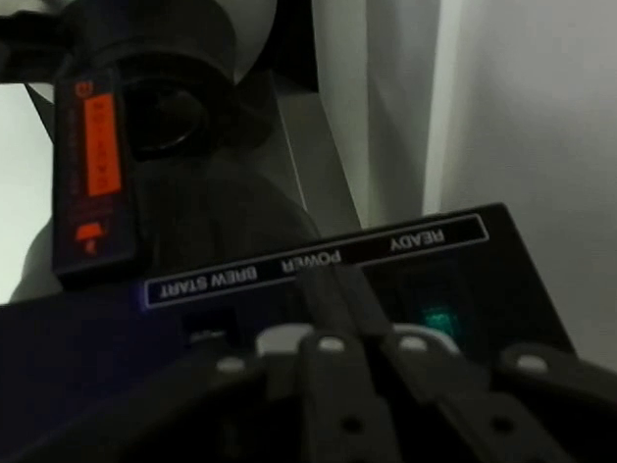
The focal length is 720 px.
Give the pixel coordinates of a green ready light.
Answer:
(440,319)

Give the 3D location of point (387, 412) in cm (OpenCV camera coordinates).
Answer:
(1.1, 2.5, 10.3)

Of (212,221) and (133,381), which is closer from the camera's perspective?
(133,381)

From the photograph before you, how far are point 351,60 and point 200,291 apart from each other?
441 mm

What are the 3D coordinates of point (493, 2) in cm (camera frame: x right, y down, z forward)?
(8.6, -10.9, 36.0)

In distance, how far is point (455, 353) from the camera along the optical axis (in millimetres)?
131

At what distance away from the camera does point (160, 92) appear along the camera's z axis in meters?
0.349

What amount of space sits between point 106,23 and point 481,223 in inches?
8.53

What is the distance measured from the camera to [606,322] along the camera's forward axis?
347 millimetres

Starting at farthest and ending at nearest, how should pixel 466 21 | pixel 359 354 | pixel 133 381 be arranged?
pixel 466 21
pixel 133 381
pixel 359 354

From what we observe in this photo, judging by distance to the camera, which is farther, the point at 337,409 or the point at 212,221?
the point at 212,221

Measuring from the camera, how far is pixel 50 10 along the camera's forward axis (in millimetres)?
347

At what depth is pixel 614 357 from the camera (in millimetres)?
355

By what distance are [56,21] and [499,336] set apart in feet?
0.869

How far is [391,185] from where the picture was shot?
2.006 feet

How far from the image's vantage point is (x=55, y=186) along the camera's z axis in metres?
0.210

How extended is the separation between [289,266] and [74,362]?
6.2 centimetres

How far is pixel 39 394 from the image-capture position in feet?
0.582
